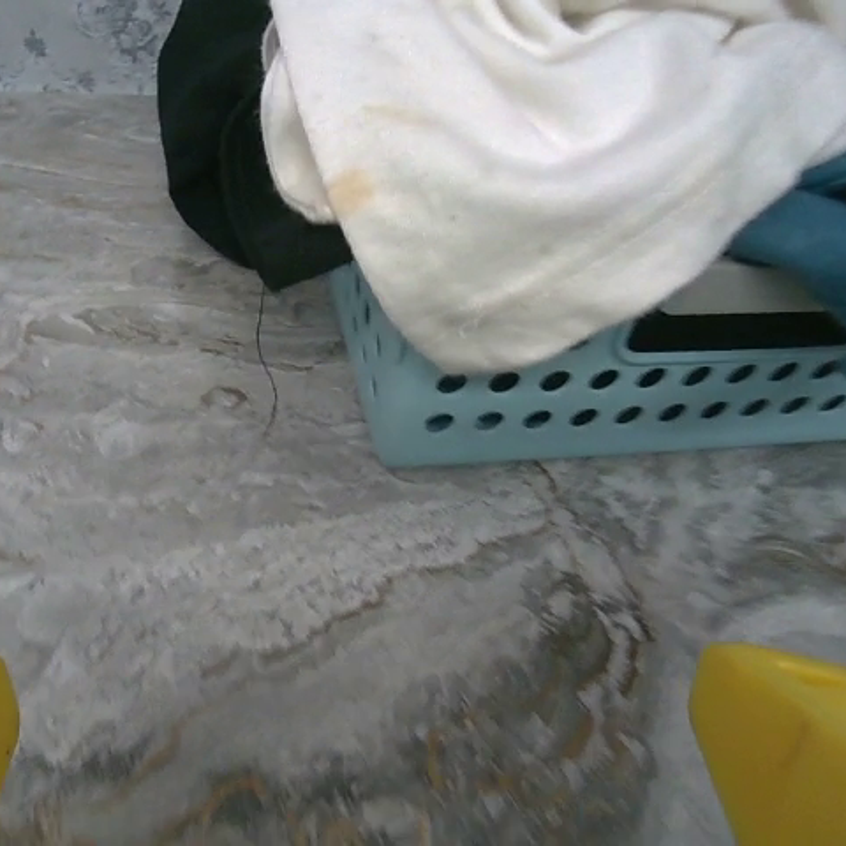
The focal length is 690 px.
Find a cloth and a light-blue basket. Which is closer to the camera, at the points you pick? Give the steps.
Cloth: pixel (529, 166), depth ≈ 13.2 cm
Light-blue basket: pixel (603, 397), depth ≈ 19.6 cm
Comparison: 13.2 < 19.6
Closer: cloth
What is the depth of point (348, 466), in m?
0.210
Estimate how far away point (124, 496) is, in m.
0.193
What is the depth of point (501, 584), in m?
0.186
